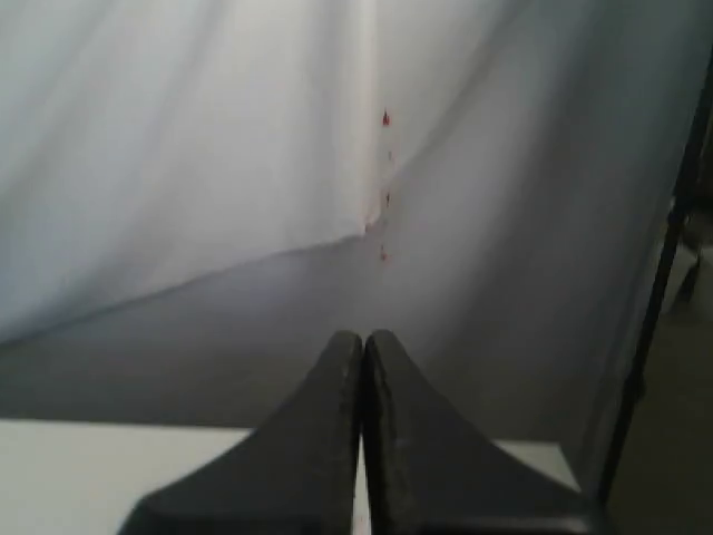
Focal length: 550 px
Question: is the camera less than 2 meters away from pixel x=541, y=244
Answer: yes

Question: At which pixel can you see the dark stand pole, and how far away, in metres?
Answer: x=657, y=302, 0.971 meters

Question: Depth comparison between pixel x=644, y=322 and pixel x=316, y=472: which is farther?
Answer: pixel x=644, y=322

